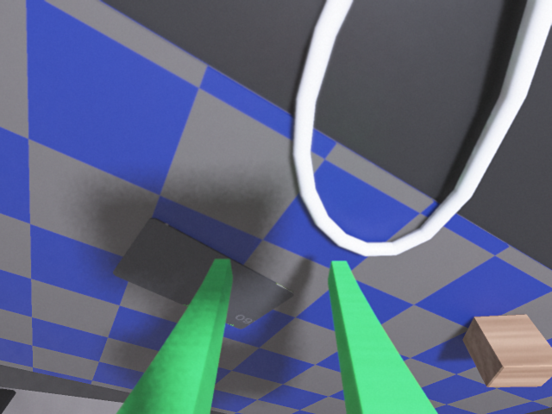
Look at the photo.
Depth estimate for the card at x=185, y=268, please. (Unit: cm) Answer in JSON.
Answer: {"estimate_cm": 13.9}
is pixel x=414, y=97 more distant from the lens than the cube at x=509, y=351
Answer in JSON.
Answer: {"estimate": false}
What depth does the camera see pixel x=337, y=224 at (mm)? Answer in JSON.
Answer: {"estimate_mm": 117}
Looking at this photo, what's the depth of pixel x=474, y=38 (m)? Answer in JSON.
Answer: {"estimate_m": 0.076}
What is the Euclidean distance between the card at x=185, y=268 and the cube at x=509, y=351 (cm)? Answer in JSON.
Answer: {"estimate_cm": 17.4}
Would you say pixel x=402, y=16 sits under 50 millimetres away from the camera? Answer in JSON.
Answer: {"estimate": false}
